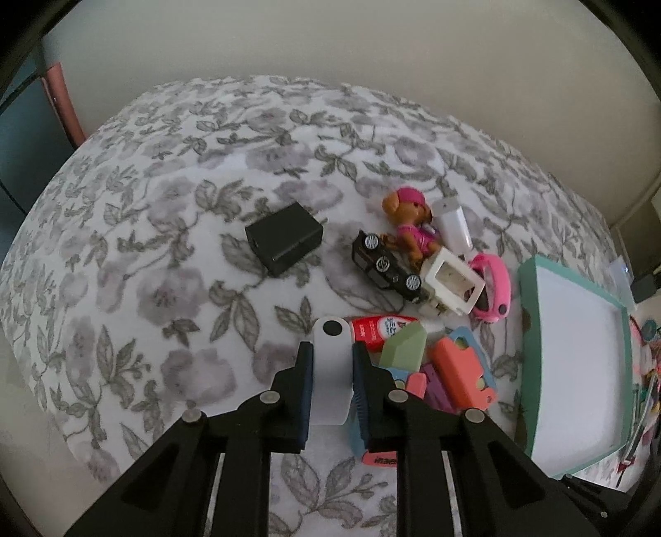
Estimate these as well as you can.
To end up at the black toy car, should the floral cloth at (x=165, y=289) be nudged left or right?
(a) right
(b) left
(a) right
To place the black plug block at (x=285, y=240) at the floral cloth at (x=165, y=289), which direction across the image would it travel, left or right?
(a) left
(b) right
(a) left
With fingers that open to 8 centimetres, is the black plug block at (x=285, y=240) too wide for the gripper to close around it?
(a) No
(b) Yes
(a) No
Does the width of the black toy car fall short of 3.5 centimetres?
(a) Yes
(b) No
(a) Yes
